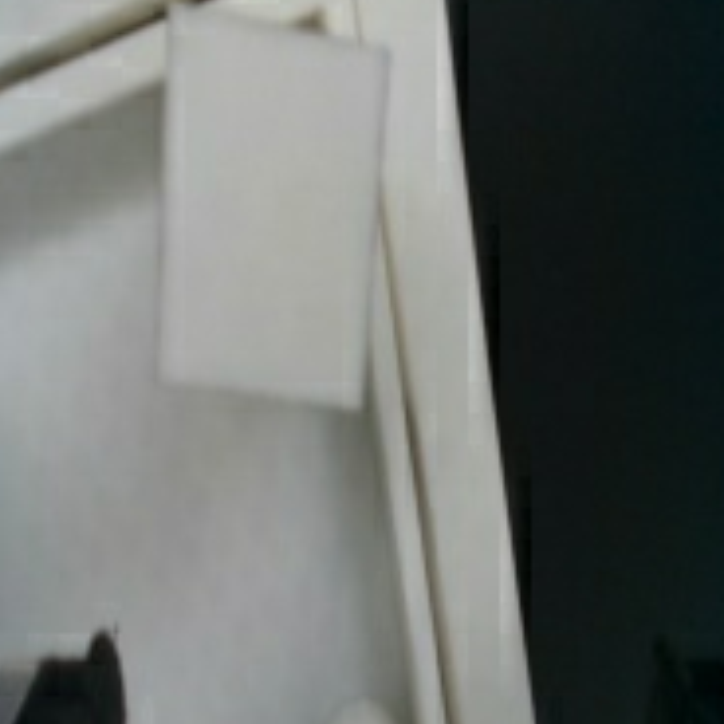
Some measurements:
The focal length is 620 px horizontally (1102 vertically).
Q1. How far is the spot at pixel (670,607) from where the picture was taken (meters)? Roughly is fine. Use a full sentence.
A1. From where the picture was taken, the spot at pixel (670,607) is about 0.21 meters away.

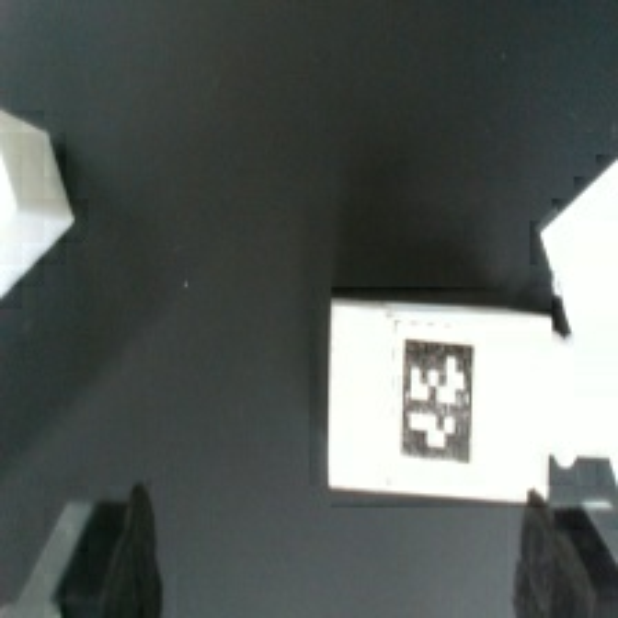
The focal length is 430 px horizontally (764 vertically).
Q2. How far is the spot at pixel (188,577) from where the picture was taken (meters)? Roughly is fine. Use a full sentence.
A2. From where the picture was taken, the spot at pixel (188,577) is about 0.16 meters away.

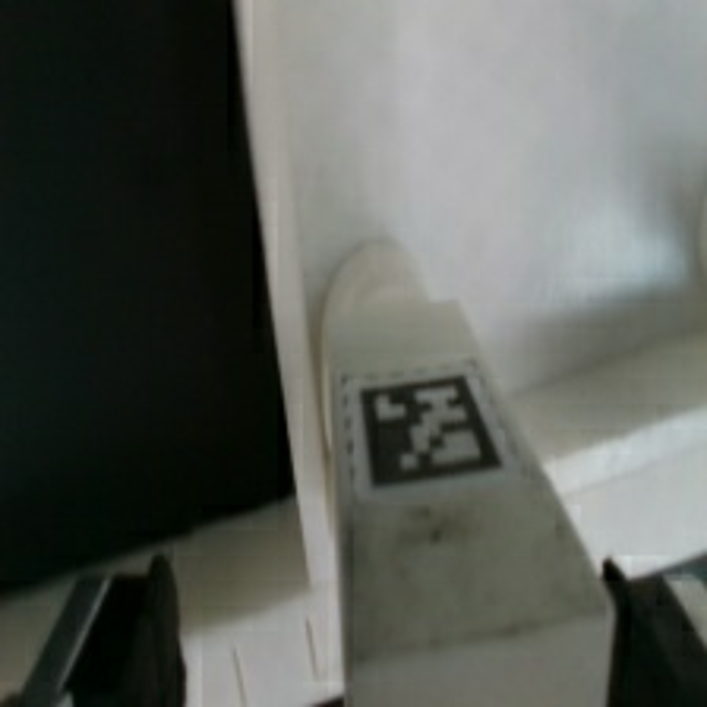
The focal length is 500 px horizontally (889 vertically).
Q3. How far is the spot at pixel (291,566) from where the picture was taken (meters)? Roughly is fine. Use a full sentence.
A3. From where the picture was taken, the spot at pixel (291,566) is about 0.14 meters away.

